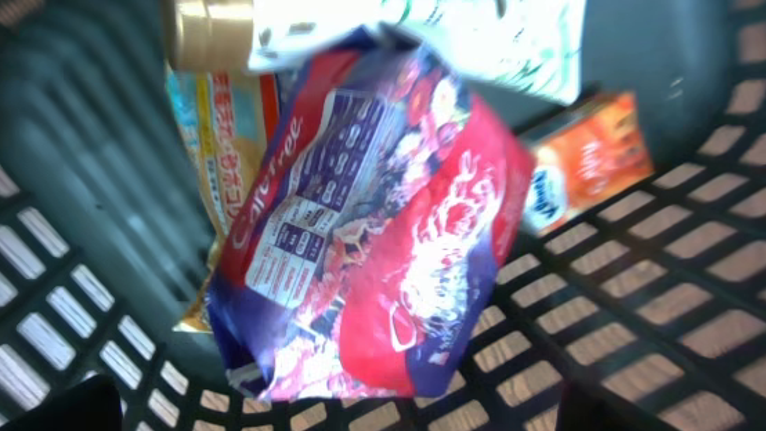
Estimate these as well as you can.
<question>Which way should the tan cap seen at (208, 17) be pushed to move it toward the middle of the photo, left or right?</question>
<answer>right</answer>
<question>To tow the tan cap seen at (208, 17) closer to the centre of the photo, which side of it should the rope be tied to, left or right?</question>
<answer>right</answer>
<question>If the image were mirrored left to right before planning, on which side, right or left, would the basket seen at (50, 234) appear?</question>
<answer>right</answer>
